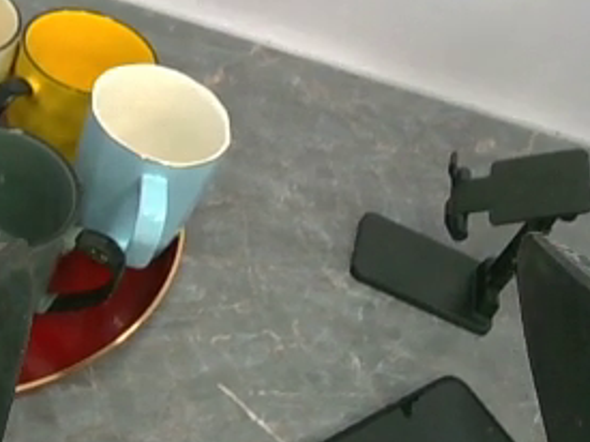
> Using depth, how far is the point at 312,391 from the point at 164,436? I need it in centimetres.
Just about 10.4 cm.
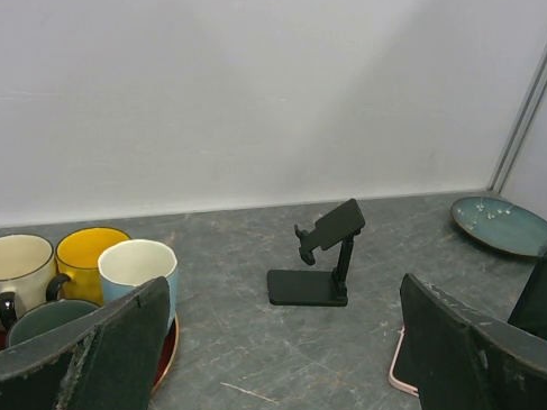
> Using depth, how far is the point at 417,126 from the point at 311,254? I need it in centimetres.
Just about 46.6 cm.
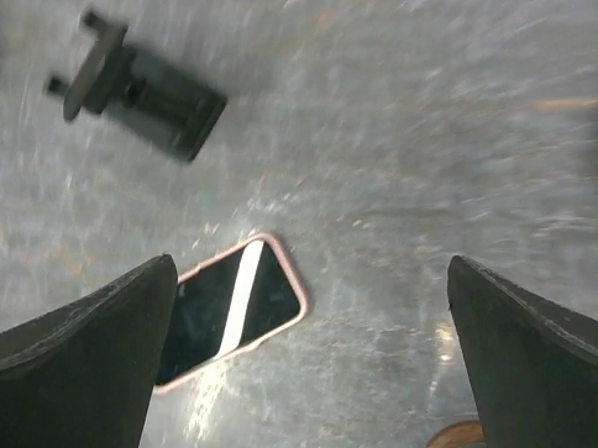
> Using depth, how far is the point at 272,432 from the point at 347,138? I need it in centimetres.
Just about 24.0 cm.
